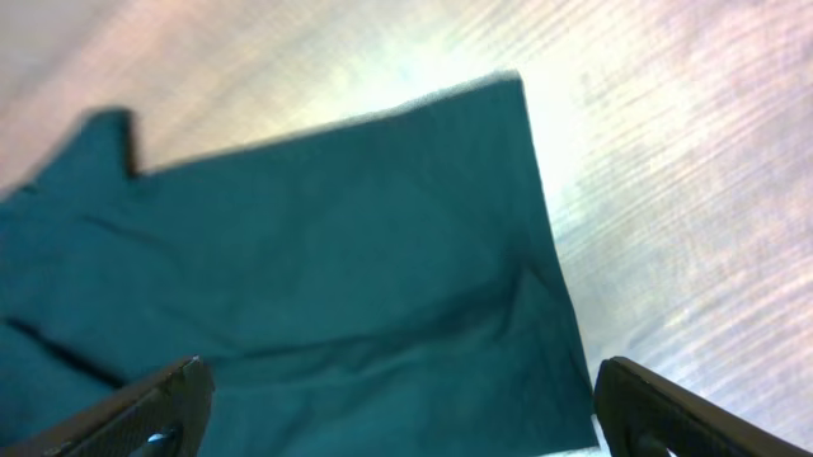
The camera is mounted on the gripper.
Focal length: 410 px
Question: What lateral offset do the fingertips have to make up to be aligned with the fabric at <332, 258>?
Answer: Left by 63 mm.

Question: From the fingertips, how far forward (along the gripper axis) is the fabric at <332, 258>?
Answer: 244 mm.

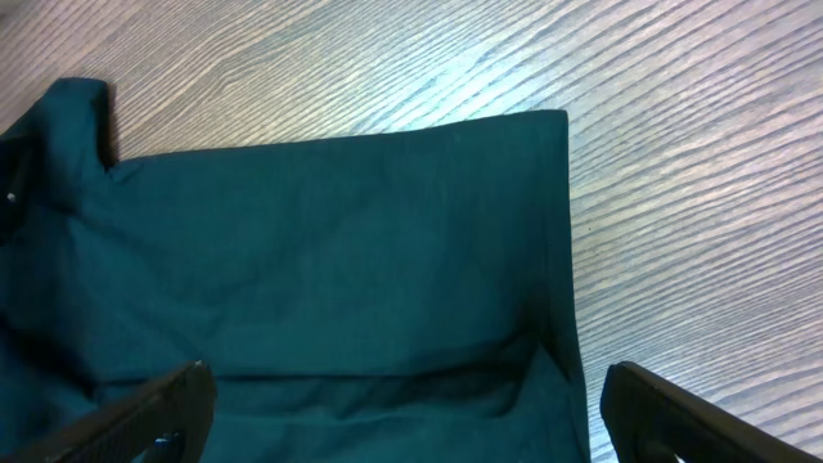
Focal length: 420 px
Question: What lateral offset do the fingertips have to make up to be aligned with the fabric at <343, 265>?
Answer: Left by 51 mm.

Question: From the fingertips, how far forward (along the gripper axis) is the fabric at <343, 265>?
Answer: 214 mm.

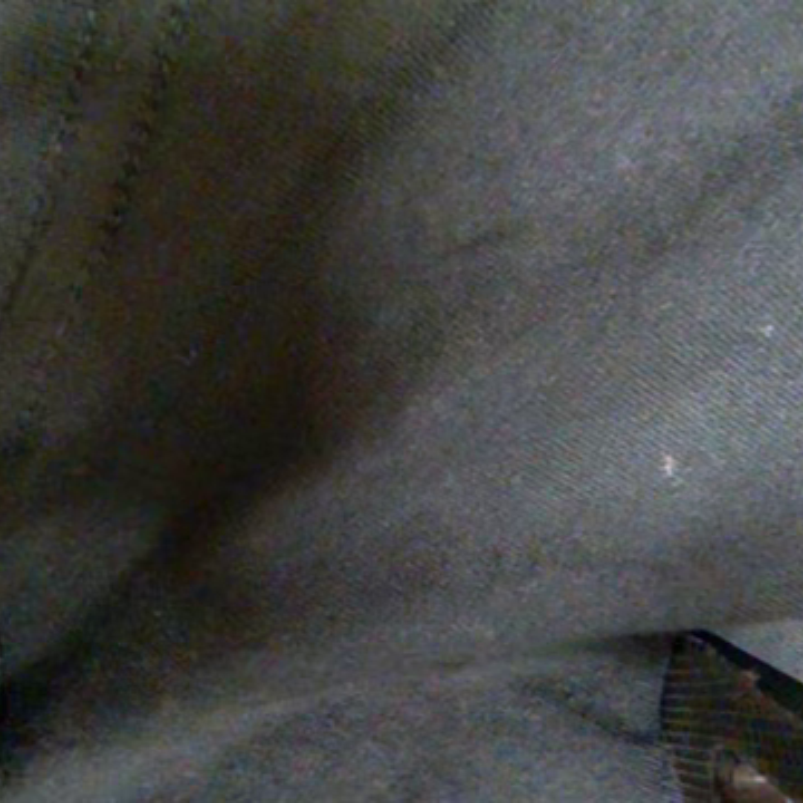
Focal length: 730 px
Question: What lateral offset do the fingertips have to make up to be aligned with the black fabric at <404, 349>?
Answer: Right by 9 mm.

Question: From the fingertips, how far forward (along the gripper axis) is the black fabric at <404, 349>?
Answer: 9 mm.

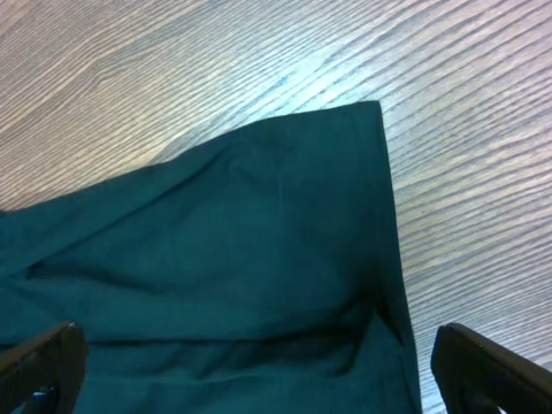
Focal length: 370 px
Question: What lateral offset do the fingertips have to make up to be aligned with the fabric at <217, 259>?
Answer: Left by 37 mm.

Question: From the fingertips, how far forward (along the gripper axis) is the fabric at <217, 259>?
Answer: 205 mm.

